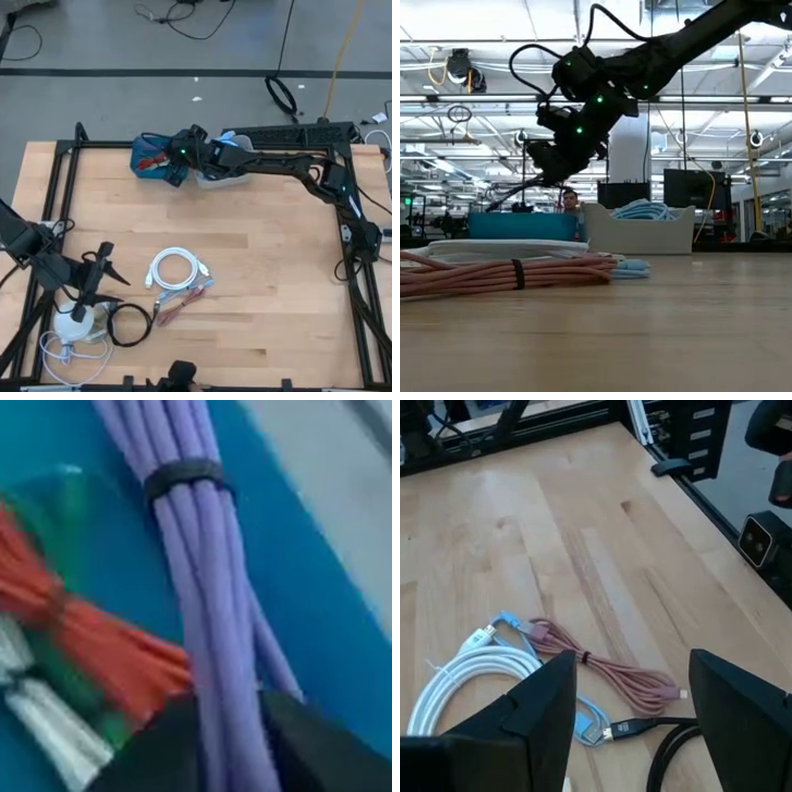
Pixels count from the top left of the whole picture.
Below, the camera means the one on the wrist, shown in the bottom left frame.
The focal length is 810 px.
Query: Depth of pixel (87, 711) from the viewer?
A. 63.3 centimeters
B. 38.0 centimeters
C. 22.8 centimeters
Result: C
Query: How far does the camera sit from pixel (318, 666)?
A. 11.6 centimeters
B. 40.9 centimeters
C. 21.8 centimeters
Result: C
Query: Pixel (388, 475) — depth?
A. 81.4 centimeters
B. 161.1 centimeters
Result: B
Query: How far back from the lens is pixel (291, 468)?
A. 96.1 centimeters
B. 152.5 centimeters
C. 60.6 centimeters
Result: B
Query: What's the distance to pixel (365, 465) from the camera position?
A. 78.7 centimeters
B. 325.5 centimeters
C. 160.1 centimeters
Result: C
Query: Pixel (127, 721): more than 40 centimeters from the lens or not?
A. No
B. Yes
Result: A
Query: depth from camera for pixel (11, 691)
A. 22.3 centimeters
B. 44.7 centimeters
C. 11.1 centimeters
Result: A
